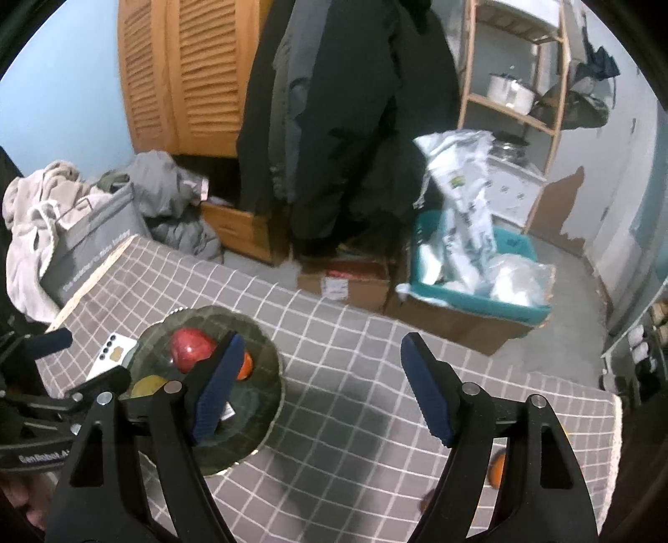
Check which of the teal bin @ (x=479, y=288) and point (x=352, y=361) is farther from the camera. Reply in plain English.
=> Of the pair the teal bin @ (x=479, y=288) and point (x=352, y=361), the one farther out is the teal bin @ (x=479, y=288).
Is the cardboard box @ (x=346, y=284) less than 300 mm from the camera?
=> no
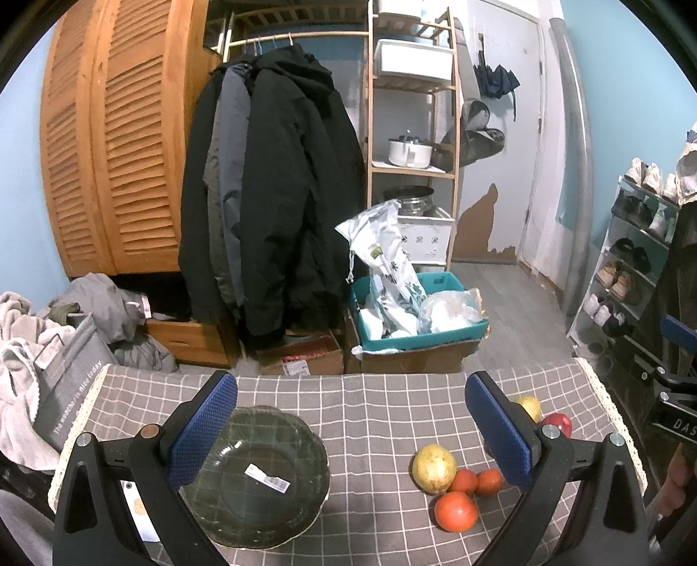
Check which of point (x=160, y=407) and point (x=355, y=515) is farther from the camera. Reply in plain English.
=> Of the pair point (x=160, y=407) and point (x=355, y=515), the one farther out is point (x=160, y=407).
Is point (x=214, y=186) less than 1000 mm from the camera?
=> yes
